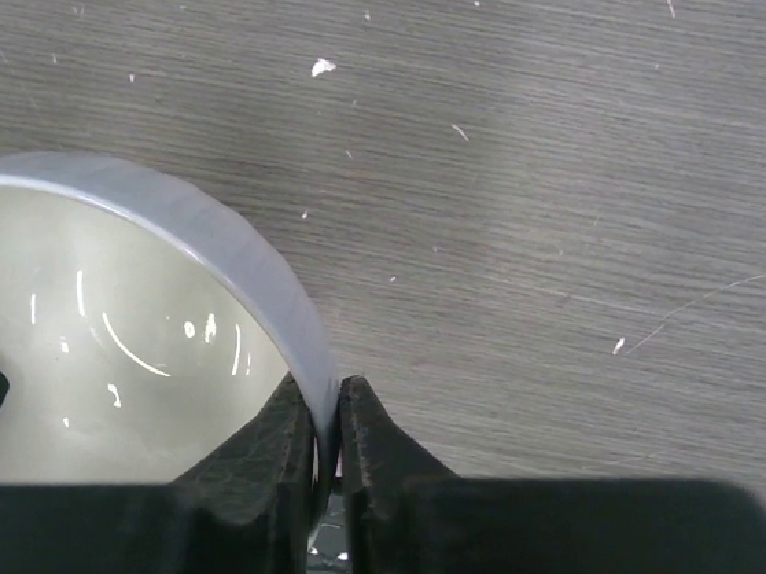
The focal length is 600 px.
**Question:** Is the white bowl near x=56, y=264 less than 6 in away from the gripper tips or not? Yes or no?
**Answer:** Yes

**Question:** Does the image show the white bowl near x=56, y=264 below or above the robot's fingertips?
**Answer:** Above

